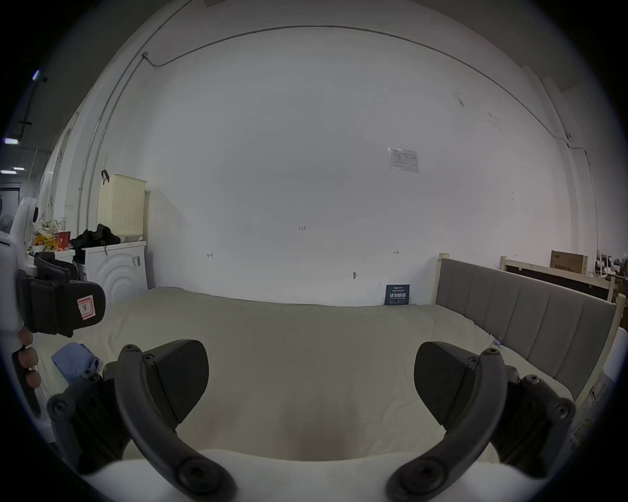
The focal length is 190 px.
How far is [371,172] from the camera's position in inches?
42.56

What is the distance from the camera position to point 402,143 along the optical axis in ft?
3.45

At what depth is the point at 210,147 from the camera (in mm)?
1093

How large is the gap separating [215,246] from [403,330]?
47.97 inches

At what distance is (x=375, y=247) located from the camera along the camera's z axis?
44.04 inches

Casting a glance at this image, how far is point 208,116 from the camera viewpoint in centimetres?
106.9

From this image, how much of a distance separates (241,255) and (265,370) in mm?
815

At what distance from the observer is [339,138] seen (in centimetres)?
106.6

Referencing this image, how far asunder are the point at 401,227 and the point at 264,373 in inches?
42.73

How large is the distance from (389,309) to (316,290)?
46.9cm

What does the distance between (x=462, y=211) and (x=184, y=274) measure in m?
2.12

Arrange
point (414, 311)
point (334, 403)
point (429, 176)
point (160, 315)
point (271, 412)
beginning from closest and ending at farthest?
point (271, 412) < point (334, 403) < point (160, 315) < point (414, 311) < point (429, 176)

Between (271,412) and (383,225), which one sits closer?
(271,412)

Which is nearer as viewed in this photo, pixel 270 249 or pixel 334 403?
pixel 334 403

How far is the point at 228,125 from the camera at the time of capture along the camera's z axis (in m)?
1.07

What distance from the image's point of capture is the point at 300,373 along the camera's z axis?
485mm

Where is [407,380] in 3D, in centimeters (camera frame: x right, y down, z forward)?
(27.8, 38.7, 42.1)

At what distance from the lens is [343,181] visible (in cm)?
109.2

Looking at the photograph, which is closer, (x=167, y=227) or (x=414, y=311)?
(x=414, y=311)

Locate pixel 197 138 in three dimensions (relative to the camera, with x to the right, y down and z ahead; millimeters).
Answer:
(-914, -883, 1087)

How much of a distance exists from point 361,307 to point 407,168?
959 millimetres

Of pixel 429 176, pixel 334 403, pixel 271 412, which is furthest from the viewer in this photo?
pixel 429 176

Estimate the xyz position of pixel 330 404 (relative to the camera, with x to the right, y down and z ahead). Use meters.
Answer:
(0.041, 0.384, 0.363)
